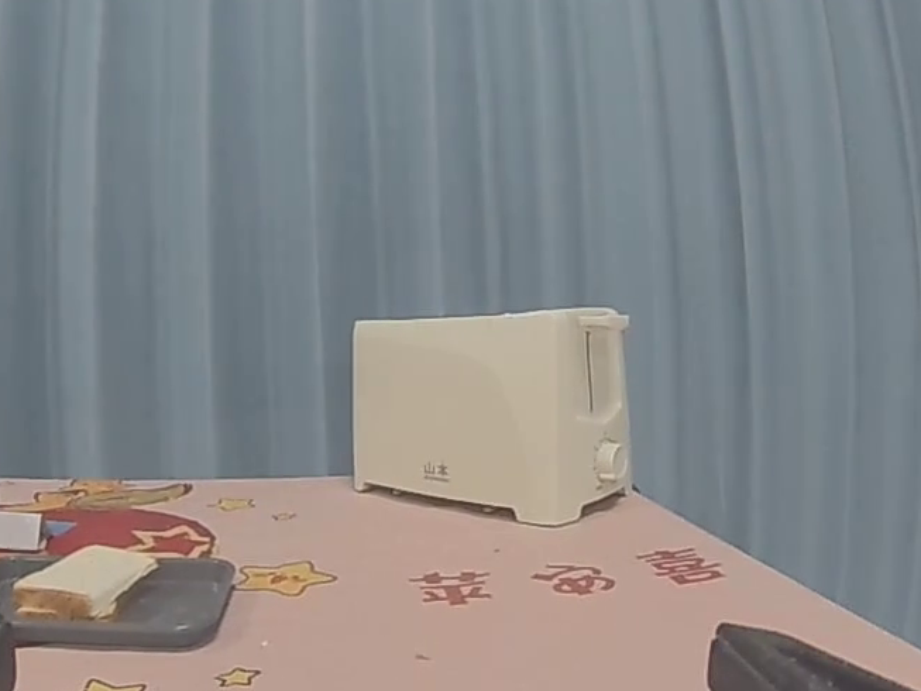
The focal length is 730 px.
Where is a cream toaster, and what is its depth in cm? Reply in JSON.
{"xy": [485, 412], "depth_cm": 55.7}
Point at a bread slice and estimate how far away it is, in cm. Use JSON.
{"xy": [81, 585], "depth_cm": 34.6}
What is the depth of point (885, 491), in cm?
123.3
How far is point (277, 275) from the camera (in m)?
1.223
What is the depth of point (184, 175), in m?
1.224
